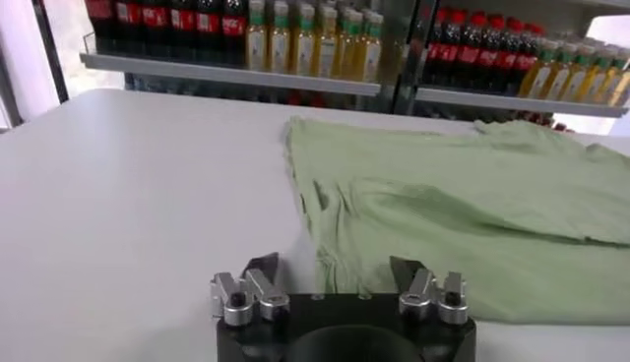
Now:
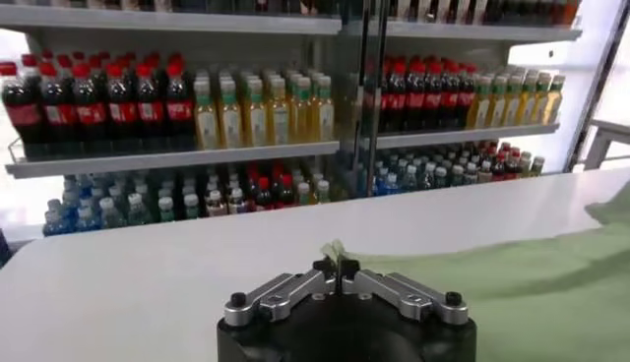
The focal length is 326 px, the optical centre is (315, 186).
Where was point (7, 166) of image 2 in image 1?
[81, 55]
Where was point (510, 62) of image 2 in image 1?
[588, 35]
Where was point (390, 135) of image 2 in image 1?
[434, 88]
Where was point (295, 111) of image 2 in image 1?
[343, 46]
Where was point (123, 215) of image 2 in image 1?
hidden
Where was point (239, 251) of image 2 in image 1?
[261, 123]
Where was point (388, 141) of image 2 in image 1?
[430, 93]
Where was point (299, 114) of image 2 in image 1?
[346, 50]
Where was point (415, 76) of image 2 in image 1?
[473, 29]
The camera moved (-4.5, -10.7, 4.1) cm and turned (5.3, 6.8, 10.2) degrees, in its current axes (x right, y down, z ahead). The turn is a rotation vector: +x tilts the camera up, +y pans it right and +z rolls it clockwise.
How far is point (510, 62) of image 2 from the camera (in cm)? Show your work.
Same point in image 1: (588, 35)
Lens distortion: small
Without the rotation = (588, 35) rotated by (-5.3, -6.8, -10.2) degrees = (495, 43)
Shift in y = 43 − 62 = -19 px
Pixels from centre = 43 − 186 = -143 px
Depth = (focal length × move down − pixels from centre × move ahead) / shift = (326 × (-10.7) − (-143) × 4.1) / (-19) = (-3488.2 − (-586.3)) / (-19) = -2901.9 / (-19) = 152.7 cm
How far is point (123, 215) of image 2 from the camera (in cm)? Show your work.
Same point in image 1: hidden, so can't triangulate
Depth ≈ 95.4 cm
